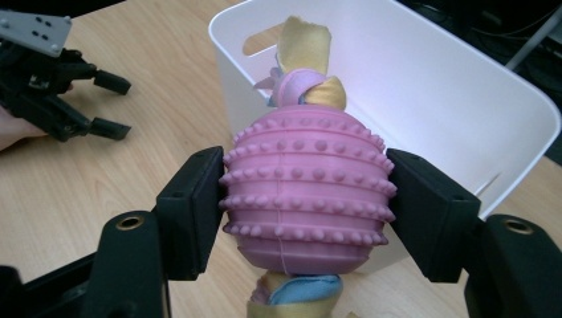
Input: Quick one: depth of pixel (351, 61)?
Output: About 0.360 m from the camera.
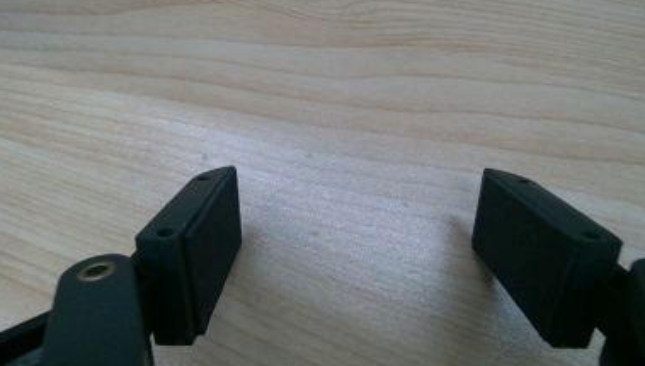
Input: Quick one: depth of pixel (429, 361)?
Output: About 0.088 m from the camera.
